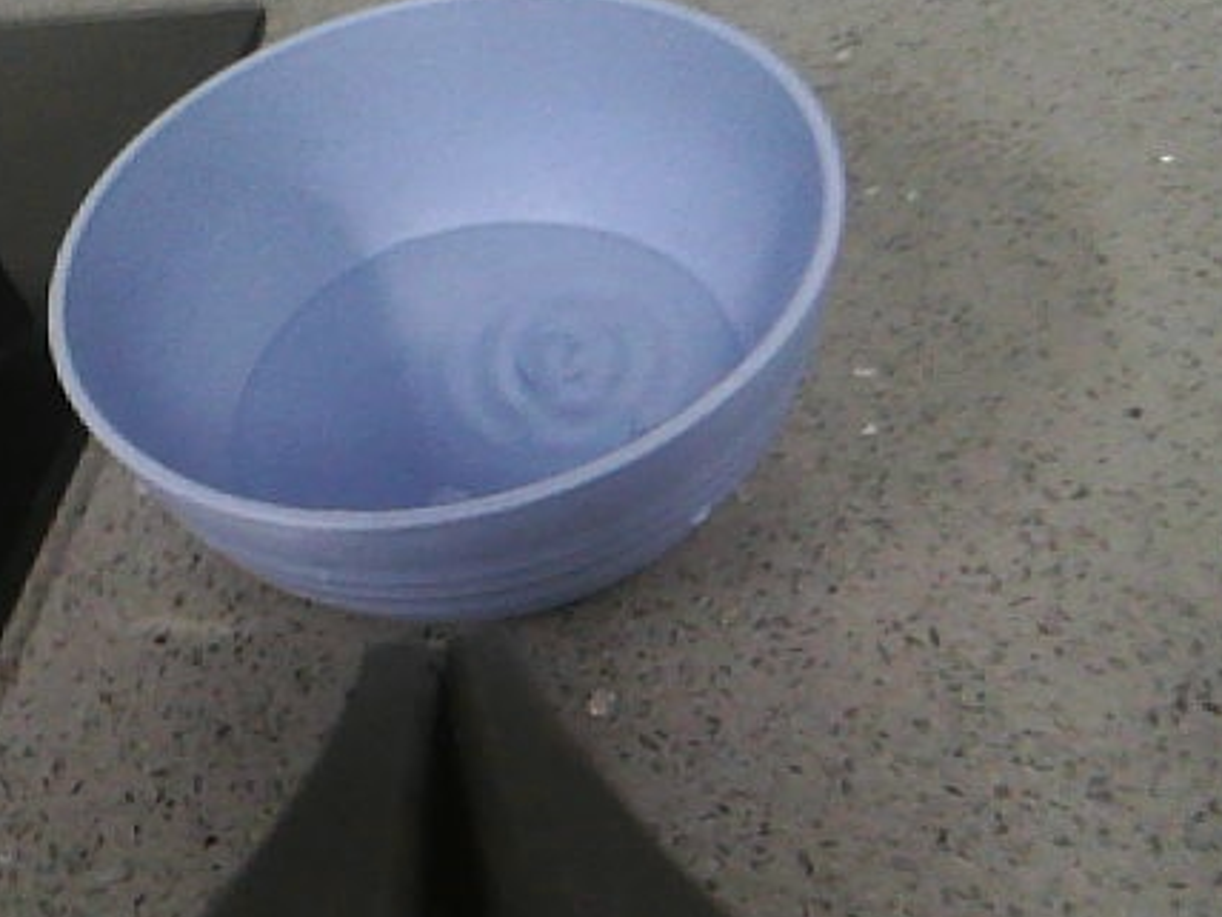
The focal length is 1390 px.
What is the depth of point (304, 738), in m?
0.273
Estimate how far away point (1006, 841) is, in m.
0.234
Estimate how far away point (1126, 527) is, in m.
0.269
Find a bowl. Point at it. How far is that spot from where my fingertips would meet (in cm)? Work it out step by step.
Where the fingertips would meet: pixel (456, 741), depth ≈ 11.7 cm
Bowl: pixel (441, 307), depth ≈ 32.8 cm
Ahead = object depth - fingertip depth = 32.8 - 11.7 = 21.1 cm
Right of the fingertips ≈ -0.2 cm
Down from the fingertips ≈ -4.5 cm
Straight-line distance = √(ahead² + right² + down²) = √(21.1² + (-0.2)² + (-4.5)²) = 21.6 cm
